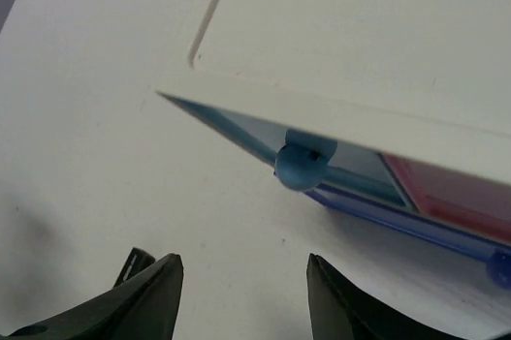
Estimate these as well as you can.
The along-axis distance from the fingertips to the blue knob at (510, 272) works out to 0.007 m.
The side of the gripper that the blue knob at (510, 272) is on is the right.
